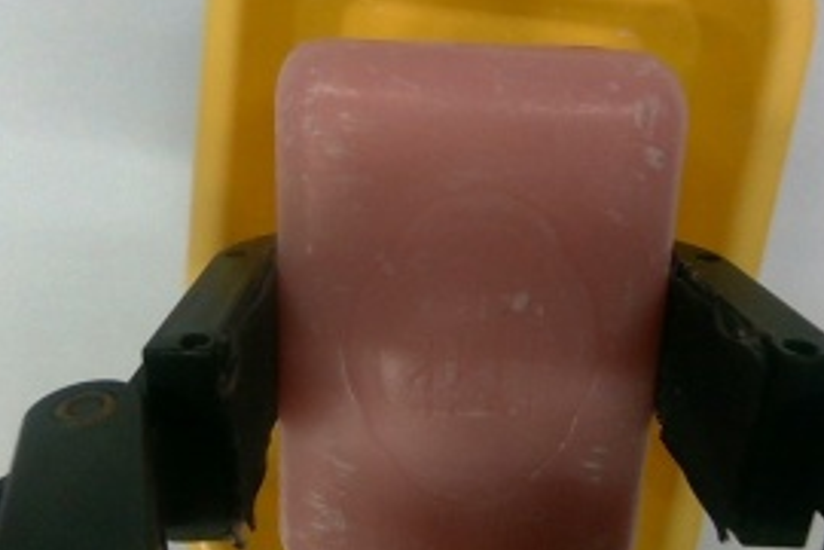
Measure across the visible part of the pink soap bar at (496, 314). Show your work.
True size: about 4.6 cm
Edge pixels: (282, 314), (660, 314)
Size in pixels = 660 - 282 = 378 px
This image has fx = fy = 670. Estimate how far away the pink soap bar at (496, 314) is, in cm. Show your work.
Distance from the camera = focal length * true size / size in pixels = 670 * 4.6 / 378 = 8.2 cm
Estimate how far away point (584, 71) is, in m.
0.072
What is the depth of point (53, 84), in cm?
14.3
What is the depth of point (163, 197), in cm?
14.6
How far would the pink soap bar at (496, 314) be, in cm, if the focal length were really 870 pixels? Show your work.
Distance from the camera = focal length * true size / size in pixels = 870 * 4.6 / 378 = 10.6 cm
